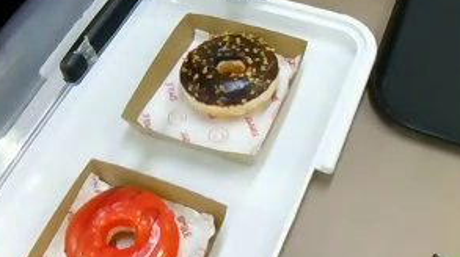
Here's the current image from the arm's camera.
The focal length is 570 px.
<question>If the arm carries something sideways from the chocolate donut near (231, 71) to the red donut near (120, 212), which direction does it move across the picture, left or right?
[A] right
[B] left</question>
<answer>[B] left</answer>
<question>In a horizontally mirrored copy of this shot, the chocolate donut near (231, 71) sits on which side of the red donut near (120, 212), right or left?
[A] left
[B] right</question>
<answer>[A] left</answer>
